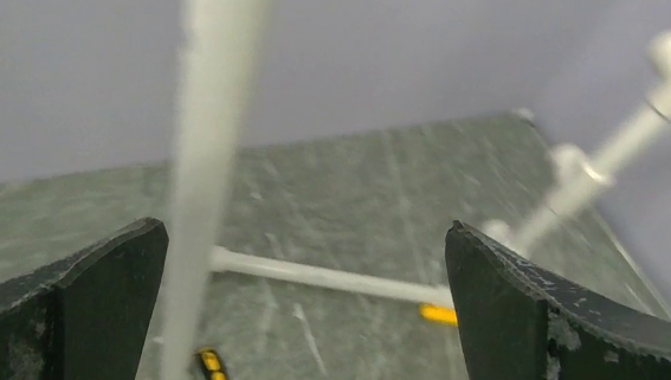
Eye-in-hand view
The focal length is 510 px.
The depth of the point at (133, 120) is 69.4 centimeters.
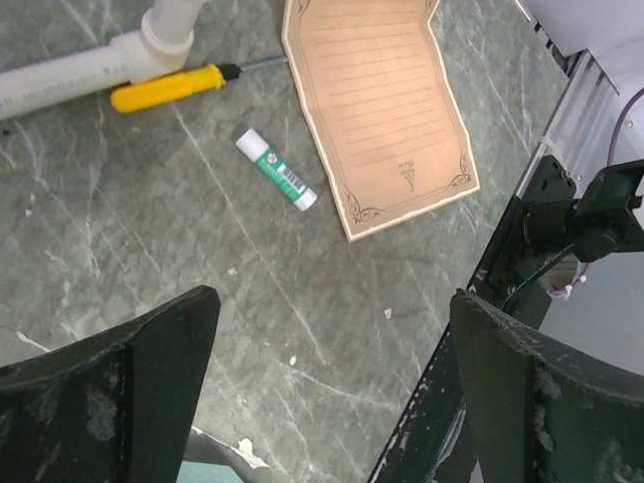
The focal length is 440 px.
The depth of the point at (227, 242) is 36.5 centimeters.
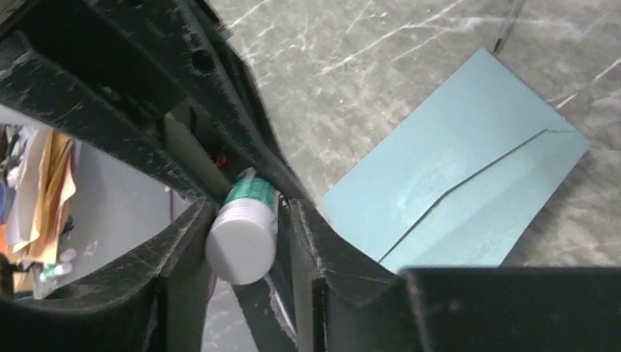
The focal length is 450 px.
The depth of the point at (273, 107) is 55.5 centimeters.
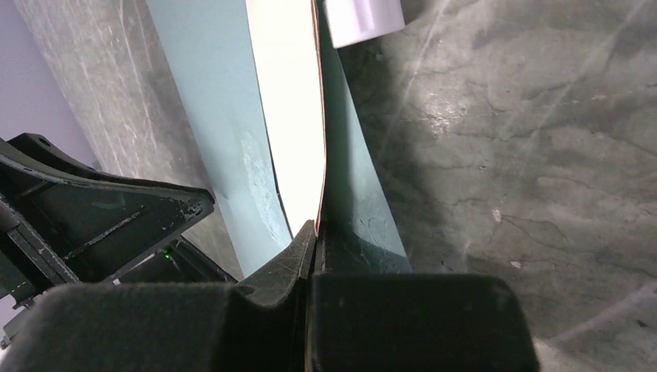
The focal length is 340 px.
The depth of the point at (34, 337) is 3.0 centimeters.
